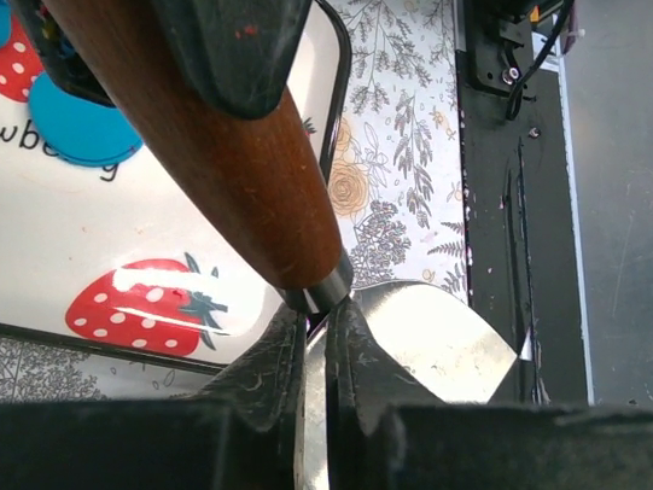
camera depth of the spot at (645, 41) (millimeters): 557
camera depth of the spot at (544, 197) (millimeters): 451
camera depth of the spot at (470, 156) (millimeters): 423
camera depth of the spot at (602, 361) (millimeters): 449
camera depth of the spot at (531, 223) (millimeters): 438
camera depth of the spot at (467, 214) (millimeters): 413
